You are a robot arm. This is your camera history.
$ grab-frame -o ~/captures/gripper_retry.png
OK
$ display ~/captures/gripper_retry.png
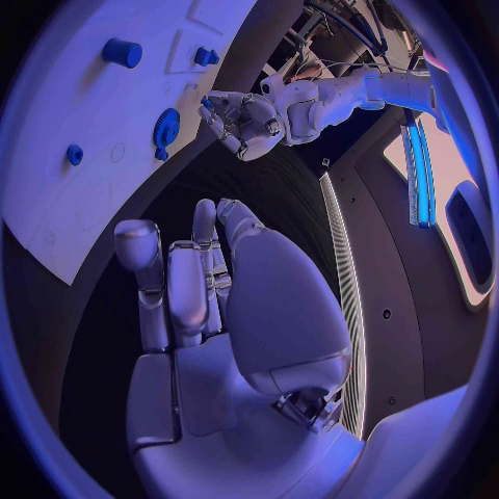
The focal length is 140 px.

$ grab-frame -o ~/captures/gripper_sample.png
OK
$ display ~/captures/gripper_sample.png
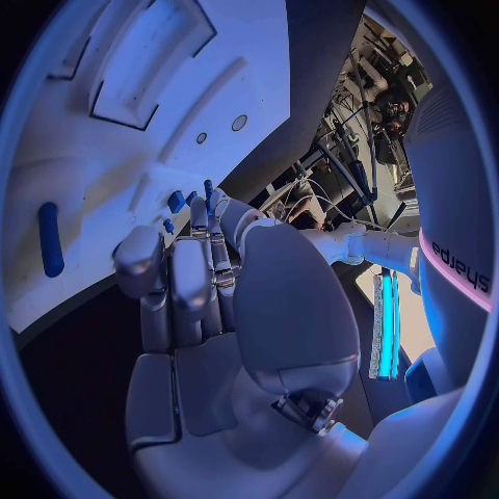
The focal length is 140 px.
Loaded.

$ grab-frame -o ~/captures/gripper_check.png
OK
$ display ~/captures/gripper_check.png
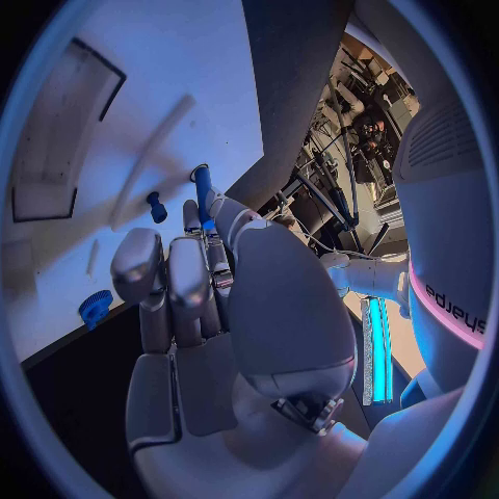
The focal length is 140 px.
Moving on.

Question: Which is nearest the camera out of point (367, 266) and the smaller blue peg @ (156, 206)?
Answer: smaller blue peg @ (156, 206)

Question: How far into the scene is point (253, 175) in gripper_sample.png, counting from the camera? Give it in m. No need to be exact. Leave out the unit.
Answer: 0.4

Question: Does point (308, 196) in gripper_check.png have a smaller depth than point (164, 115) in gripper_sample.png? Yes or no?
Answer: No.

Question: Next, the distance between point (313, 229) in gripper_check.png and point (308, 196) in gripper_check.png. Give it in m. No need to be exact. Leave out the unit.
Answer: 0.3

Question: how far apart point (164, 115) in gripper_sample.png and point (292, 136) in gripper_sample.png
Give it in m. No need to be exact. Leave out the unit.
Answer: 0.3

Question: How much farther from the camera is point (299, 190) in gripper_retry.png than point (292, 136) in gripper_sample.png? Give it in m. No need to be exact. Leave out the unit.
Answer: 1.4

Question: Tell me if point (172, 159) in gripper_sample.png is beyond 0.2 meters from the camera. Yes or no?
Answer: No.

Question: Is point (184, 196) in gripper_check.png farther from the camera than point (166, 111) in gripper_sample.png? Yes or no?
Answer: Yes.

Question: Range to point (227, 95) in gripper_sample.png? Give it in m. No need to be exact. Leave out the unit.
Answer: 0.1

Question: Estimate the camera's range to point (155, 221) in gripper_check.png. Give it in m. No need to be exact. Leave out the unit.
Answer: 0.1

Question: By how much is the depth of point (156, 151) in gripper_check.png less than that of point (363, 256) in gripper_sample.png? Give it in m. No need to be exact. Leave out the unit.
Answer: 0.3

